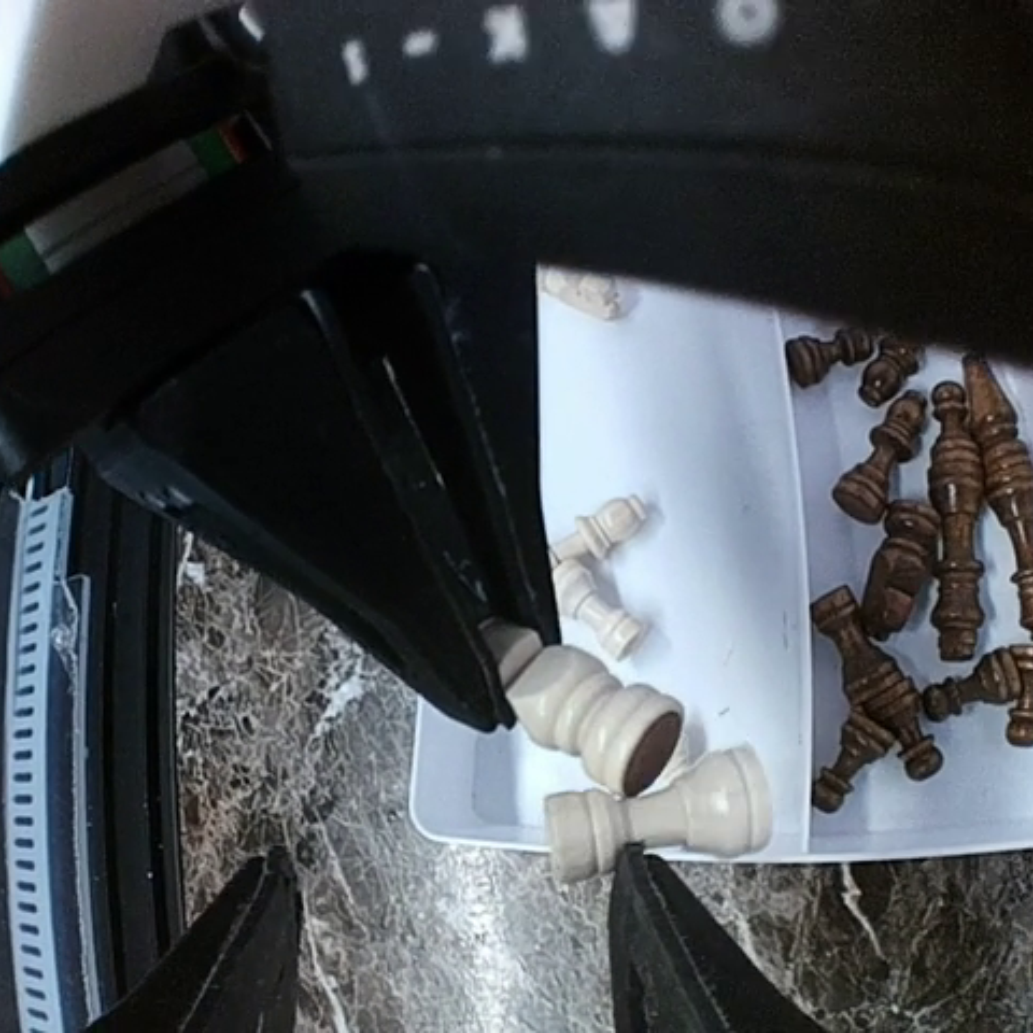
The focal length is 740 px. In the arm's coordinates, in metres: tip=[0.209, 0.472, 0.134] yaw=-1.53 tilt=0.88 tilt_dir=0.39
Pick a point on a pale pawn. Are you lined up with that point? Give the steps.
Pale pawn: at (717, 805)
Where the gripper would land if lowered vertically: (616, 834)
Offset right in the image ≈ 0.035 m
Offset up in the image ≈ 0.011 m
Image right, in the arm's axes = (cos(yaw), sin(yaw)) = (cos(-1.53), sin(-1.53)) = (0.041, -0.999)
Image up, in the arm's axes = (-sin(yaw), cos(yaw)) = (0.999, 0.041)
Move = offset right × image right + offset up × image up = 0.035 × (0.041, -0.999) + 0.011 × (0.999, 0.041) = (0.012, -0.035) m
Target = tip + move = (0.209, 0.472) + (0.012, -0.035) = (0.221, 0.437) m
Distance to move = √(0.012² + (-0.035)²) = 0.037 m
Lined up (within 0.02 m)? 0.037 ≥ 0.02, so no
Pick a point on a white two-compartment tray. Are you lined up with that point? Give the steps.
White two-compartment tray: at (674, 409)
Where the gripper would land if lowered vertically: (616, 834)
Offset right in the image ≈ 0.028 m
Offset up in the image ≈ 0.130 m
Image right, in the arm's axes = (cos(yaw), sin(yaw)) = (cos(-1.53), sin(-1.53)) = (0.041, -0.999)
Image up, in the arm's axes = (-sin(yaw), cos(yaw)) = (0.999, 0.041)
Move = offset right × image right + offset up × image up = 0.028 × (0.041, -0.999) + 0.130 × (0.999, 0.041) = (0.131, -0.023) m
Target = tip + move = (0.209, 0.472) + (0.131, -0.023) = (0.340, 0.449) m
Distance to move = √(0.131² + (-0.023)²) = 0.133 m
Lined up (within 0.02 m)? 0.133 ≥ 0.02, so no
